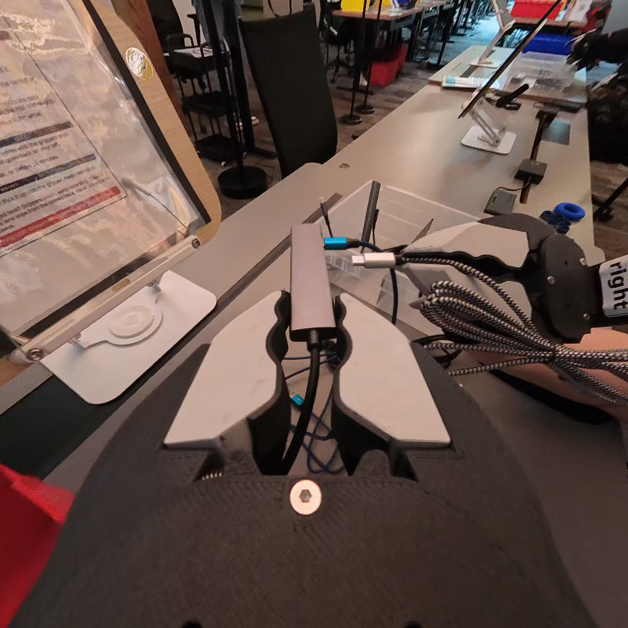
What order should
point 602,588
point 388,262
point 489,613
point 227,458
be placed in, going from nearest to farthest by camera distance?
point 489,613 < point 227,458 < point 388,262 < point 602,588

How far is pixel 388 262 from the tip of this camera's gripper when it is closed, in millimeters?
49

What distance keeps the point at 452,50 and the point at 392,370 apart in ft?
23.511

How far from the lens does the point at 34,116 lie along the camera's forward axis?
0.221 m

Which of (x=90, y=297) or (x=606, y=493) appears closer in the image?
(x=90, y=297)

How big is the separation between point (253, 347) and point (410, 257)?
111 mm

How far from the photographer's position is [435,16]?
4400mm

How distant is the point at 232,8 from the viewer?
1.743m

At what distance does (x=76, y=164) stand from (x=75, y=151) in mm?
11

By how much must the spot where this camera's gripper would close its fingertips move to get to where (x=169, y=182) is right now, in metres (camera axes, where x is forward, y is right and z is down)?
(0.171, -0.172, -0.149)

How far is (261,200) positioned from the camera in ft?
2.179

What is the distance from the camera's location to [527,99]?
1.318m

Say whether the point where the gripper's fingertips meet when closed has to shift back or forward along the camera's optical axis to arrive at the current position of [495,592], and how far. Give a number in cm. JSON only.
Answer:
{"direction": "back", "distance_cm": 10.5}

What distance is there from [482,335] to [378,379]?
109mm

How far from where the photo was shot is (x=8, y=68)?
0.672ft

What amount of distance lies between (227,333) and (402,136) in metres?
1.210

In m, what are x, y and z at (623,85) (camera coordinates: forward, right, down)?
(1.326, 1.556, -1.151)

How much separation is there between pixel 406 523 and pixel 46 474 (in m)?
0.433

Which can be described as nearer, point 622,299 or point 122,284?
point 622,299

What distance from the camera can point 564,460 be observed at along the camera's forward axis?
32.3cm

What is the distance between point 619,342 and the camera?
0.295 metres

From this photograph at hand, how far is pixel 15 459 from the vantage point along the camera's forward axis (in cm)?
30.7

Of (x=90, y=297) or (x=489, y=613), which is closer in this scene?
(x=489, y=613)

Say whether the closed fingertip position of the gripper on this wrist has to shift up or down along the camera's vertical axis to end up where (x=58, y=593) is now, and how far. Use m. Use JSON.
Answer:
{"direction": "down", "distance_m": 0.054}

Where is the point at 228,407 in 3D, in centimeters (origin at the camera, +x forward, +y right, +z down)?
(7.2, -2.3, 2.5)

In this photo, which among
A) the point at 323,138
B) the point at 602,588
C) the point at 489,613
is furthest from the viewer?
the point at 323,138

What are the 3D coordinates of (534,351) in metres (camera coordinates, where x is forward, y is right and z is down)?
(0.155, 0.130, 0.022)
